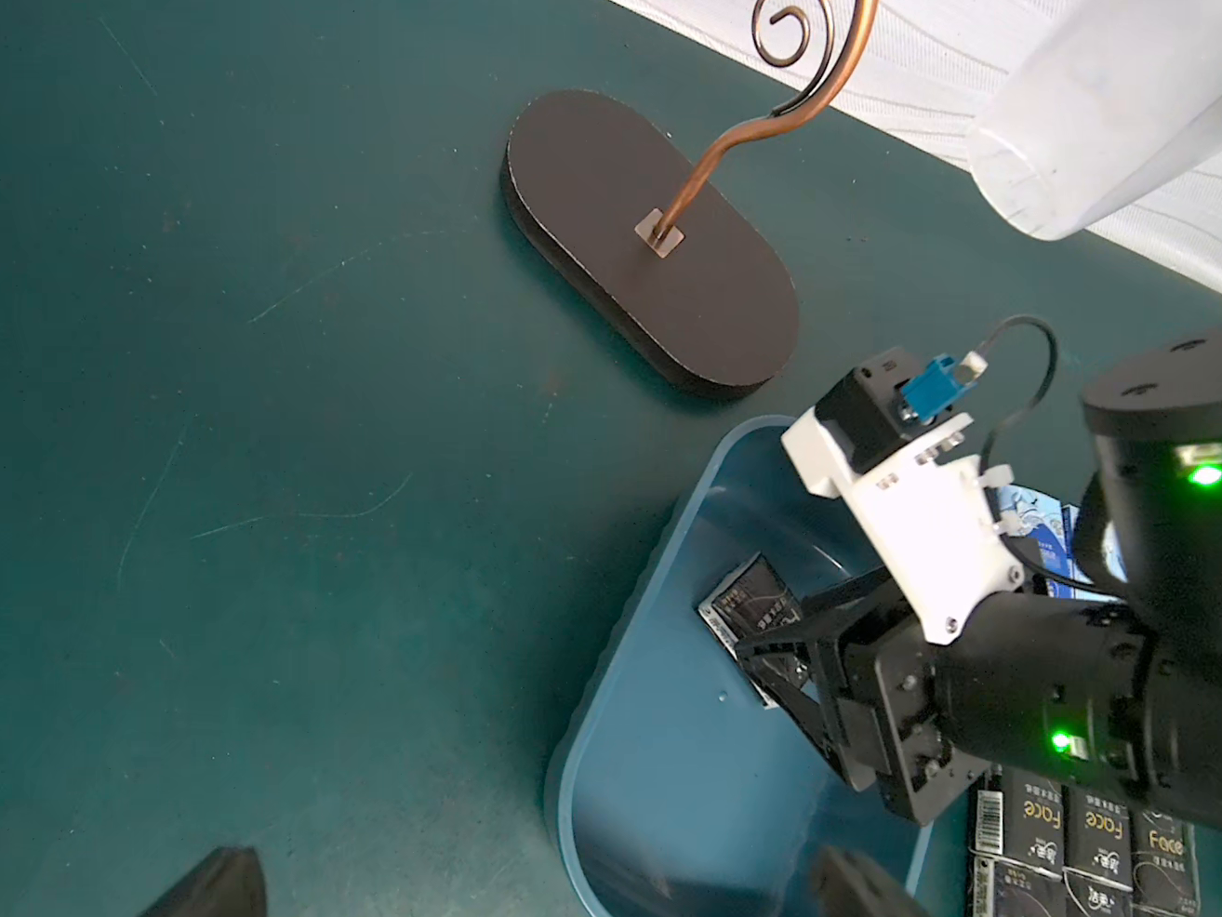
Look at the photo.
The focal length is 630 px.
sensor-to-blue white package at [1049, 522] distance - 16 in
